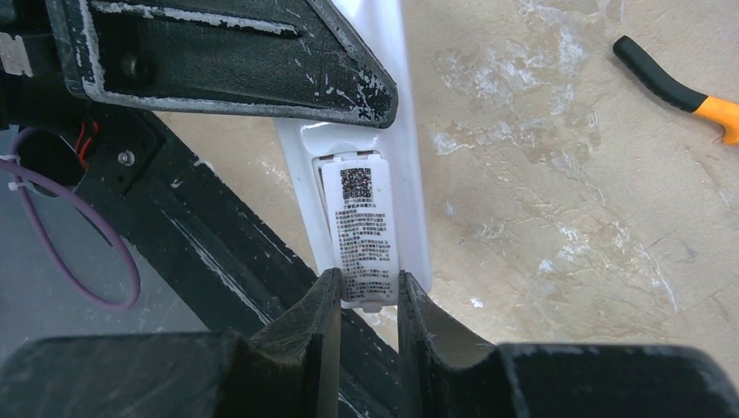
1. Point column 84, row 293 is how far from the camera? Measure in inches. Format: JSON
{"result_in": 14.2}
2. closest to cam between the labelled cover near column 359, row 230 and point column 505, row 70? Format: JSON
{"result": "labelled cover near column 359, row 230"}
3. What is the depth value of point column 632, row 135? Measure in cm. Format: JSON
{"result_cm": 24.1}
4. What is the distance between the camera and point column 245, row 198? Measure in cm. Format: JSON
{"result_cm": 31.3}
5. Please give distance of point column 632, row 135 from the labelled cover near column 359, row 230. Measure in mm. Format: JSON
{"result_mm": 207}
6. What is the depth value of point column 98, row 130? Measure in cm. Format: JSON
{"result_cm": 34.0}
